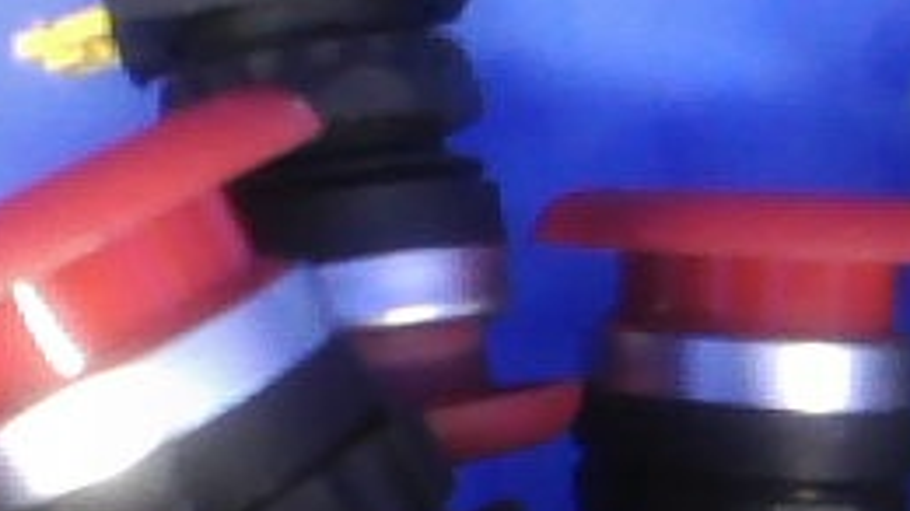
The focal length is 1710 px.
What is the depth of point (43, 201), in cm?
10.4
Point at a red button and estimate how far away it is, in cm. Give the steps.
Position in the image: (120, 253)
Opposite edges: (31, 186), (117, 358)
Span in the image = sqrt((117 - 31)^2 + (358 - 186)^2) = 192 px
Real span ≈ 1.2 cm
Distance = focal length * real span / span in the image = 1710 * 1.2 / 192 = 10.7 cm
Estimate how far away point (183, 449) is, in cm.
10.8
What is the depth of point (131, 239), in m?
0.106
